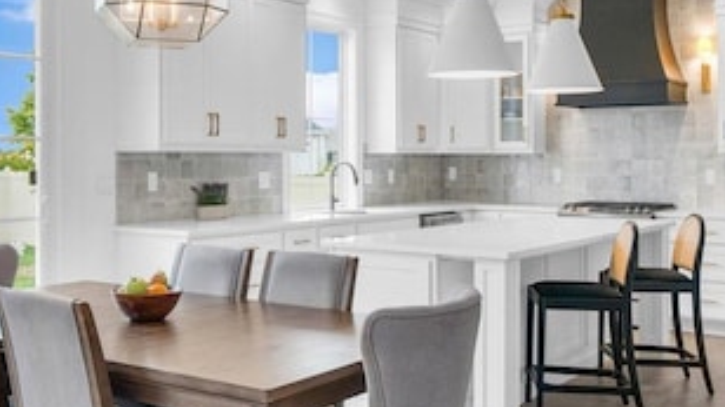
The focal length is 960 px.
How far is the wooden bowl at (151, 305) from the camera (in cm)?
299.6
